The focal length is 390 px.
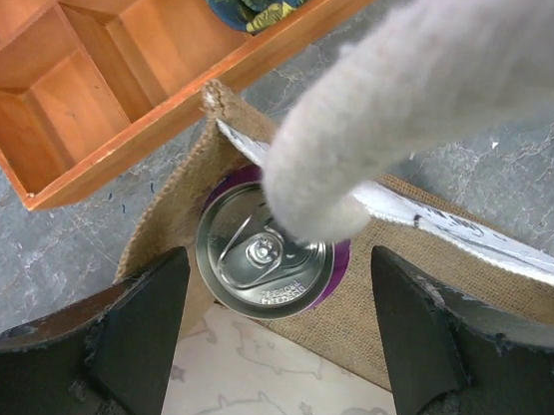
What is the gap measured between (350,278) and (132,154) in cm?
16.2

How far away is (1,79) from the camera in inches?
9.94

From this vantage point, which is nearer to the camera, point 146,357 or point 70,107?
point 146,357

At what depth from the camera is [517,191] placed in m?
0.232

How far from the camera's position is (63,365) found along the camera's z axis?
65 mm

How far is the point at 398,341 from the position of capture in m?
0.112

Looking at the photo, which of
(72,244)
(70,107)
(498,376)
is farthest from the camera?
(72,244)

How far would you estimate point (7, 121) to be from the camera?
0.838 ft

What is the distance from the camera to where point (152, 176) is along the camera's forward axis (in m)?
0.274

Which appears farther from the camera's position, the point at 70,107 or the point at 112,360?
the point at 70,107

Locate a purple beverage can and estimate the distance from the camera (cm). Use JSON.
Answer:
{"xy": [258, 265], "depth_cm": 14.8}

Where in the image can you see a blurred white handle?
(417,86)

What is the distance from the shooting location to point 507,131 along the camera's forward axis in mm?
228

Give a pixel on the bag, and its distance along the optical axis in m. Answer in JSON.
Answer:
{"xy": [465, 283], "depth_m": 0.243}

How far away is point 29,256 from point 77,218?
2.15 inches

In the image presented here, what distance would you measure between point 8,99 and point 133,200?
0.350 ft

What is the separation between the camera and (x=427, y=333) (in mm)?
89

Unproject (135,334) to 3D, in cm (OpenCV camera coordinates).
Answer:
(-3.5, 3.2, 9.7)

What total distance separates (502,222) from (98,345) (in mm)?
236

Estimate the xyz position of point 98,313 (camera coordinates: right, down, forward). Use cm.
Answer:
(-3.9, 2.3, 8.6)
